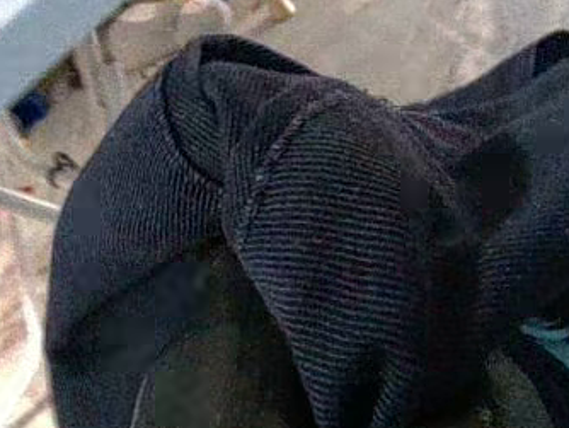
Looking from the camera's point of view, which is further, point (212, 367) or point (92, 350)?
point (92, 350)

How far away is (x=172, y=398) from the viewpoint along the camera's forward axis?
61 millimetres

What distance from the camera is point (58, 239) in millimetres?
109

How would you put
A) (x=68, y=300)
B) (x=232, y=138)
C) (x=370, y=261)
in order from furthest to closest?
(x=68, y=300), (x=232, y=138), (x=370, y=261)

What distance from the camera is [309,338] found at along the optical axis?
0.061 metres

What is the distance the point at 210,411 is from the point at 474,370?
0.96 inches

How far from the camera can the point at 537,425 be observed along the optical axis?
0.062 metres

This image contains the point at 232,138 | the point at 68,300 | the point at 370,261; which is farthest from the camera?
the point at 68,300

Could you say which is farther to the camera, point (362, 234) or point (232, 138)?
point (232, 138)

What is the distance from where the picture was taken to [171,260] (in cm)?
9.4

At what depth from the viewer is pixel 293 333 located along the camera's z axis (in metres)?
0.061

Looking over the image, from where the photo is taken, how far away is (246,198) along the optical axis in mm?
64

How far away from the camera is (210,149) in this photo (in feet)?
0.284

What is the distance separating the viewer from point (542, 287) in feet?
0.230

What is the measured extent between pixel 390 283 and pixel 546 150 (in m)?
0.028

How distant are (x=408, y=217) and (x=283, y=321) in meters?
0.014

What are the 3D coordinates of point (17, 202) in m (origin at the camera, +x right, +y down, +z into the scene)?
(-0.272, -0.012, 0.699)

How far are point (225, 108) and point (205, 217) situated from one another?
0.014 metres

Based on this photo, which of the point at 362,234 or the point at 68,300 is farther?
the point at 68,300

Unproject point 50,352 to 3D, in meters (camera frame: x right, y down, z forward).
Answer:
(-0.039, 0.023, 0.115)

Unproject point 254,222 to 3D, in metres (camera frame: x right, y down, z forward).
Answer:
(-0.003, 0.001, 0.063)

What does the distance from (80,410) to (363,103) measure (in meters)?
0.075
